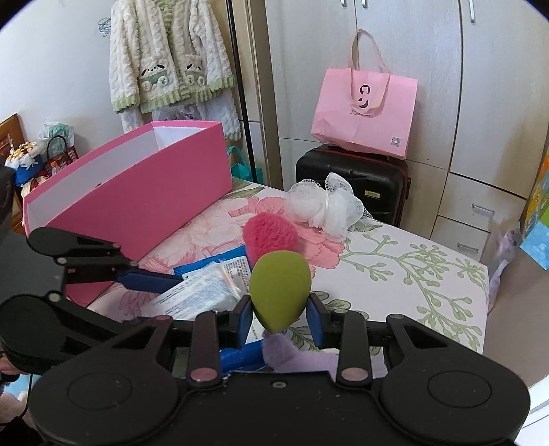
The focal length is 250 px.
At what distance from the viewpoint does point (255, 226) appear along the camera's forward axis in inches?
9.54

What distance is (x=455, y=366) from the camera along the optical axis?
0.164ft

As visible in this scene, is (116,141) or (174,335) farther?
(116,141)

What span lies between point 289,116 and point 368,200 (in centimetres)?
50.1

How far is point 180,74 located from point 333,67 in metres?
0.63

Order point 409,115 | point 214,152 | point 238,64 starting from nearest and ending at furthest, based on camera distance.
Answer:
1. point 214,152
2. point 409,115
3. point 238,64

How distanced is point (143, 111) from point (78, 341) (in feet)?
3.57

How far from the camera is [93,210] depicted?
8.27 inches

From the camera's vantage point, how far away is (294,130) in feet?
3.20

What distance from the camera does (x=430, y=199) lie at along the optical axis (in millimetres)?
826

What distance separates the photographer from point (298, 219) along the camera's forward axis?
29.0cm

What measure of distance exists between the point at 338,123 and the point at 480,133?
486 millimetres

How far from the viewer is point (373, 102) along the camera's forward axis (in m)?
0.64

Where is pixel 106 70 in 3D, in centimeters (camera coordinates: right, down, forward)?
(-103.1, -103.3, 100.3)

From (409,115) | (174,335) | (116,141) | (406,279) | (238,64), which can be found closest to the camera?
(174,335)

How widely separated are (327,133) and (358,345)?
78.9 centimetres

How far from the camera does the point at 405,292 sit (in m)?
0.22

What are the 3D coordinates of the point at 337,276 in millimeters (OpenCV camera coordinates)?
(58, 33, 243)

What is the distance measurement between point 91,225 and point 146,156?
0.887 feet

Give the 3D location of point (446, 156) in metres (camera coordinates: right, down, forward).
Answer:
(0.573, -0.293, 0.696)

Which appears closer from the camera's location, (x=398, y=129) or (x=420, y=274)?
(x=420, y=274)

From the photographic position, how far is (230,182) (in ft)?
1.24

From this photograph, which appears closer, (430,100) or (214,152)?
(214,152)
